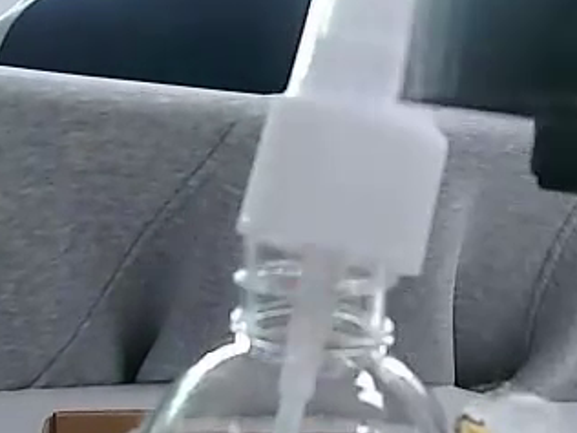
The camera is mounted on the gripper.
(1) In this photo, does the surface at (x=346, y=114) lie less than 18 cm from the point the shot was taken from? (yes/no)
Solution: yes
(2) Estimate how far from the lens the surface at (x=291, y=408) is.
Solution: Close to 9.9 cm.
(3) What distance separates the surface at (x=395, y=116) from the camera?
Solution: Its depth is about 10.2 cm.
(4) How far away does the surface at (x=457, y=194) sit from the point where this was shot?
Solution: Its depth is about 44.4 cm.
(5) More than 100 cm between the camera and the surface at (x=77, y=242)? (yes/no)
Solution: no
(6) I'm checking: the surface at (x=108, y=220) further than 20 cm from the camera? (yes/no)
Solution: yes
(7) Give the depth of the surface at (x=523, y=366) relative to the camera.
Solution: Estimated at 53.0 cm.
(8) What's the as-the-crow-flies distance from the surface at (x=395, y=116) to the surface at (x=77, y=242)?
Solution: Straight line: 33.5 cm.
